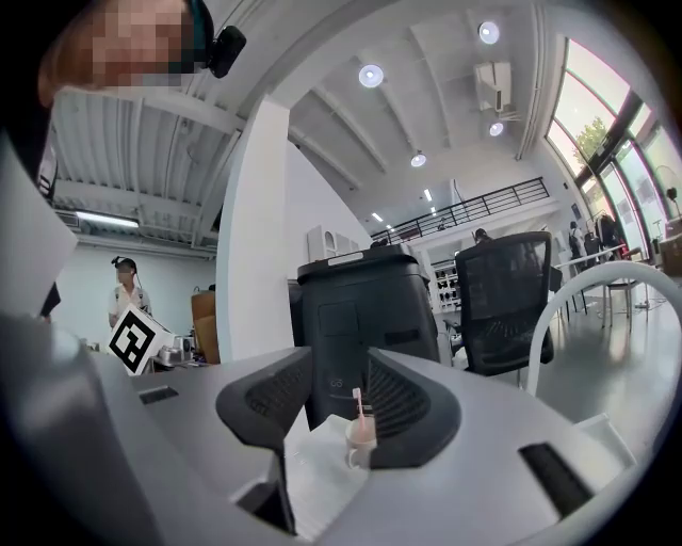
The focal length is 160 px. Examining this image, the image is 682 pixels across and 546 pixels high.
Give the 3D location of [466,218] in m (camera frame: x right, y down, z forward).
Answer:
(4.238, -1.764, 4.533)

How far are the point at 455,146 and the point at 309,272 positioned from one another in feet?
22.873

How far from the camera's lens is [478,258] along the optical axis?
53.0 cm

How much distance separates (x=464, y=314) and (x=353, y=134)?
5.753 m

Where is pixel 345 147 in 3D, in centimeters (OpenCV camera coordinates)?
(15.0, -410.1, 464.6)

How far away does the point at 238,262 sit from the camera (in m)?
0.497

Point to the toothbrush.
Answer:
(358, 410)

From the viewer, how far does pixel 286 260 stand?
66.8 centimetres

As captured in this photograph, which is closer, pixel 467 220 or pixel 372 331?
pixel 372 331

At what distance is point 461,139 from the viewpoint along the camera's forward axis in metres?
3.778

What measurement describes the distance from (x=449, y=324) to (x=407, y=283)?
0.524 meters

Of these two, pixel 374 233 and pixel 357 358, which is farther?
pixel 374 233

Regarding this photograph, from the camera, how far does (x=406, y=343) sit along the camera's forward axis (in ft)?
1.673

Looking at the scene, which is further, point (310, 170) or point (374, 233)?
point (374, 233)

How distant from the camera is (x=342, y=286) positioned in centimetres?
61.4

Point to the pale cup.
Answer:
(360, 444)

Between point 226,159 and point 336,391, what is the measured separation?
82.80 inches

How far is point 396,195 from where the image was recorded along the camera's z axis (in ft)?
19.079

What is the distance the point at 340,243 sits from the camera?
2334mm
